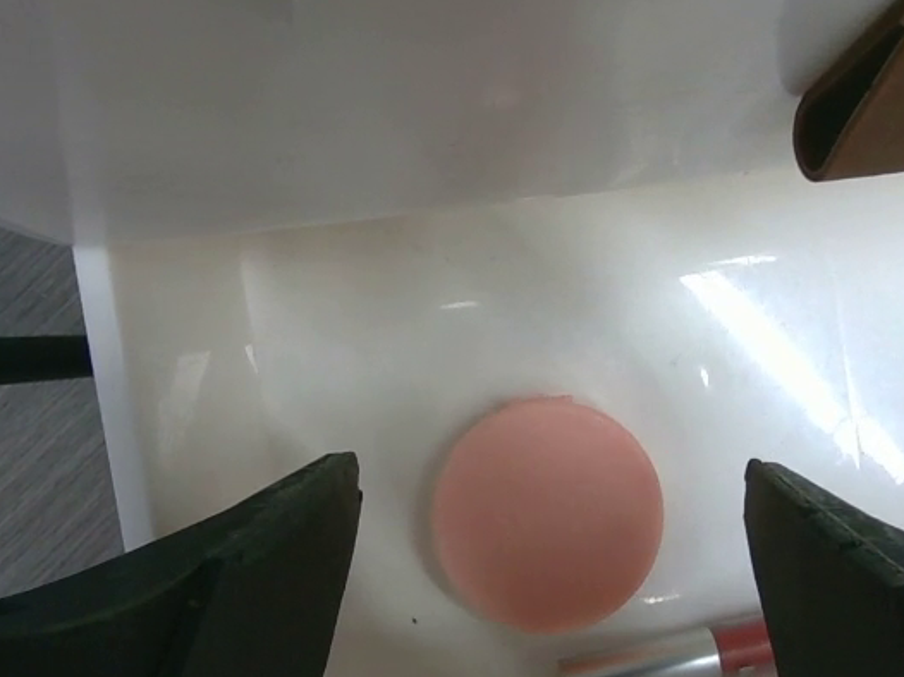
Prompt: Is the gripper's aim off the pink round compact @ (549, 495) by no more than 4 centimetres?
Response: yes

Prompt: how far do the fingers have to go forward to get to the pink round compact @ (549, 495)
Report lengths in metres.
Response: 0.011

